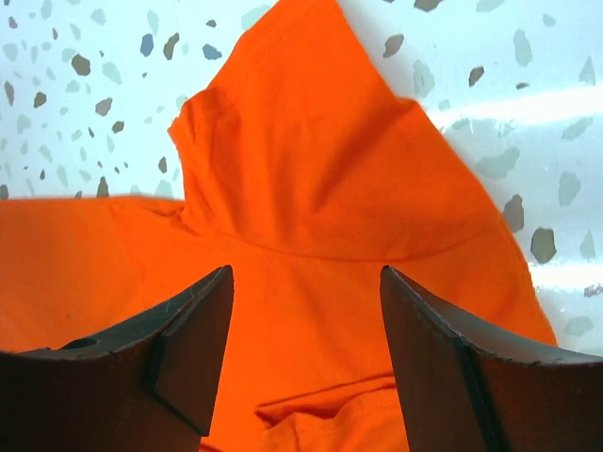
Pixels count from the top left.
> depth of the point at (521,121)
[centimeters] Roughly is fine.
Maybe 19 centimeters.
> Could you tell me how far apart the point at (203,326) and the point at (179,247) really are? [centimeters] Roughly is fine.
Roughly 20 centimeters in a straight line.
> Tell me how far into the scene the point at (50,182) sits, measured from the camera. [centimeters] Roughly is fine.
Approximately 34 centimeters.
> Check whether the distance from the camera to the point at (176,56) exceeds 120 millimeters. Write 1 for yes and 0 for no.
1
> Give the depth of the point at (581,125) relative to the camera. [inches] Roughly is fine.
About 7 inches.
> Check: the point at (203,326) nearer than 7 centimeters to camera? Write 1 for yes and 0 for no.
0
